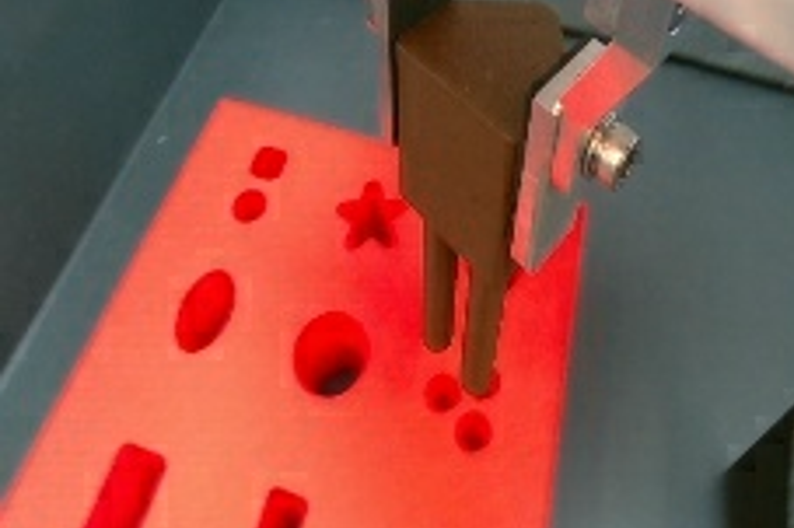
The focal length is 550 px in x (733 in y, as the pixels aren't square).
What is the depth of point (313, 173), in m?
0.315
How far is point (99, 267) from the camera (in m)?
0.345
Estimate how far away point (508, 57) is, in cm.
13.0
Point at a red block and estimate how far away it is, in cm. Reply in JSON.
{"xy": [239, 494], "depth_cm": 23.8}
